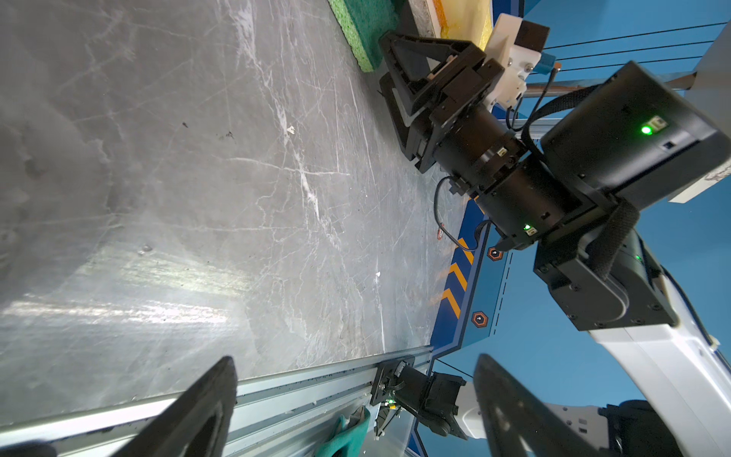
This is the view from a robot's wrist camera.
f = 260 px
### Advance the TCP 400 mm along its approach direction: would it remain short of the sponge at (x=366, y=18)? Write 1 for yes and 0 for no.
0

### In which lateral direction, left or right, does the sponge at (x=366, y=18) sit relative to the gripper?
Right

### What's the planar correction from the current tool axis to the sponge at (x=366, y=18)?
13 mm right / 139 mm up

